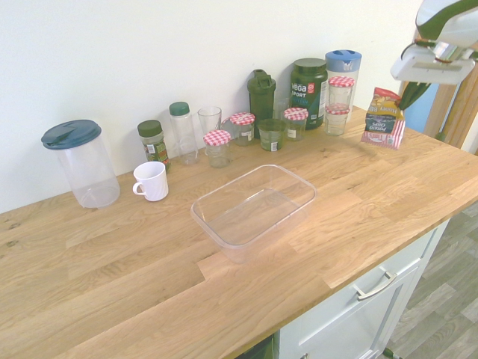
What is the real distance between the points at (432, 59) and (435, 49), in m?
0.02
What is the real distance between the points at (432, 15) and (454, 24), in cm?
4.4
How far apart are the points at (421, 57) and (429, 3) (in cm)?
15.0
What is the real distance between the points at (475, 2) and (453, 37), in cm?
11.0
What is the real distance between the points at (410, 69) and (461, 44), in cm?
14.4
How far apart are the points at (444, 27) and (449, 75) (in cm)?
24.9
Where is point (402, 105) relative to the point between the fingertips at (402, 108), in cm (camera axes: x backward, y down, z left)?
1.4, -0.7, 0.8
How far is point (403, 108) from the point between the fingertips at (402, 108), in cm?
1.8
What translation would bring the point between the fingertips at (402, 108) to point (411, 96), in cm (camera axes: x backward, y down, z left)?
4.8, -2.1, 0.0
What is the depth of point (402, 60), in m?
0.72
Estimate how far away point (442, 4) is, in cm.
53.9
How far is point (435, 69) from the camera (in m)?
0.73
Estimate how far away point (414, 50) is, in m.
0.70
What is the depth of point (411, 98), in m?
0.81
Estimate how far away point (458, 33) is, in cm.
56.0
